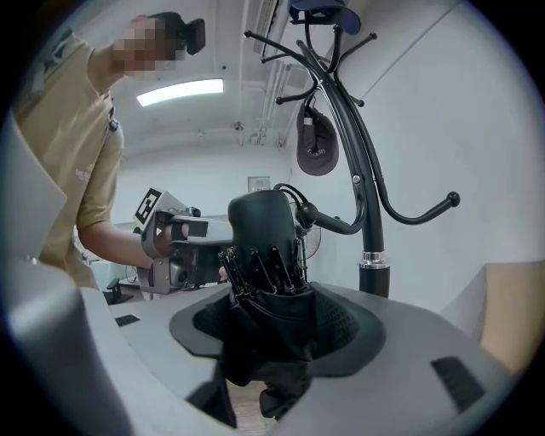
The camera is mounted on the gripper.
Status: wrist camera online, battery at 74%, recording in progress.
> How much depth separates the spot at x=364, y=289 from the spot at x=311, y=174?
~8.9 inches
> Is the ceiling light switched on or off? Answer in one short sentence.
The ceiling light is switched on.
> Which is the more distant of the low curved hook at x=331, y=227 and the spot at x=344, y=243?
the spot at x=344, y=243
> Tell me the distance from the viewpoint to the black metal coat stand at x=365, y=205.
~6.3 inches
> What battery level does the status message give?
74%
> Checking: how far is the spot at x=275, y=134 from my camera right now?
~101.6 inches
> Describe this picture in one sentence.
A fisheye view of a pale room shows a person on the left holding a device with a square marker, and a coat stand with caps on it.
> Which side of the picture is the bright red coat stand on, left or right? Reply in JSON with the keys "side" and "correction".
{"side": "right", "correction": "The coat stand is black, not bright red."}
